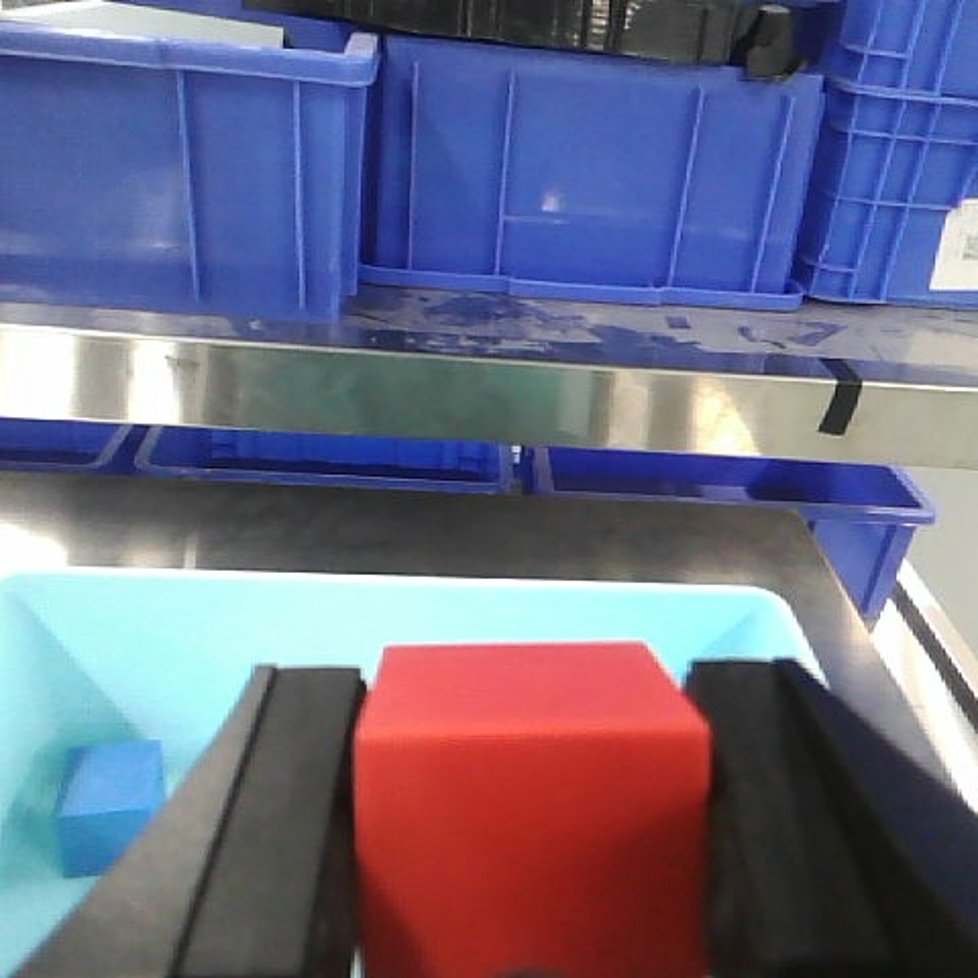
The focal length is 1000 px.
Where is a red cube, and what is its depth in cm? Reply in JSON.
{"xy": [532, 779], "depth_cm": 9.2}
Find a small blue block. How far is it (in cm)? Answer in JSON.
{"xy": [111, 795], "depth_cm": 38.6}
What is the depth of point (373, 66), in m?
0.610
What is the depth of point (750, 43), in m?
0.716
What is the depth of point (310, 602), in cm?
41.4
